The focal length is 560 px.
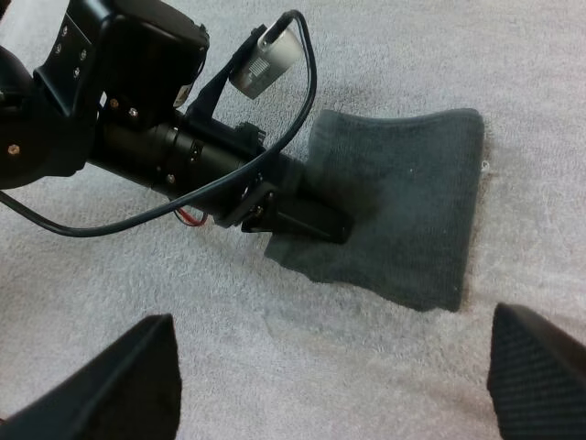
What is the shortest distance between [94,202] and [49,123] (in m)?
0.26

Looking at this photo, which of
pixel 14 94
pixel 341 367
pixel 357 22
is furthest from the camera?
pixel 357 22

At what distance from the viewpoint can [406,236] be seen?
426mm

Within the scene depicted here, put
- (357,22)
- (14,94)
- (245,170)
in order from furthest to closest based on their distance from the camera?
(357,22) > (245,170) > (14,94)

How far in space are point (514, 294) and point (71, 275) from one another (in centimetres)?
39.2

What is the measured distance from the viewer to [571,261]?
381 mm

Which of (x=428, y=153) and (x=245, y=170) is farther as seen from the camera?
(x=428, y=153)

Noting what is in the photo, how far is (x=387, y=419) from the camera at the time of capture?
15.36 inches

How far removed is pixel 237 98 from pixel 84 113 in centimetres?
23.7

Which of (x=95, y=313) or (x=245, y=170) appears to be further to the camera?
(x=95, y=313)

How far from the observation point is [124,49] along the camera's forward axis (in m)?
0.29

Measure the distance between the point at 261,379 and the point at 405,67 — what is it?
28.3 cm

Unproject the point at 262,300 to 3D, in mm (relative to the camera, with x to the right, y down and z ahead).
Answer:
(-30, 58, 454)

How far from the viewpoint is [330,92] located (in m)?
0.49

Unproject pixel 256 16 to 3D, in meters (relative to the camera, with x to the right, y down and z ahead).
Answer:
(-0.042, -0.209, 0.553)

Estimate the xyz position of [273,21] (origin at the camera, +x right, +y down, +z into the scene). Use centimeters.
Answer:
(-2.6, -20.1, 54.5)

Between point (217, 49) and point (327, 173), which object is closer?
point (327, 173)

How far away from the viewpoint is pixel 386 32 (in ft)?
1.62

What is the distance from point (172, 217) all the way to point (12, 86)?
0.793ft

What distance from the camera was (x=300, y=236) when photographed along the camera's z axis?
1.493ft

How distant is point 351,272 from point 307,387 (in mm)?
92

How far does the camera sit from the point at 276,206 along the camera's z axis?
1.254 feet

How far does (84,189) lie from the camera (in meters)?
0.56
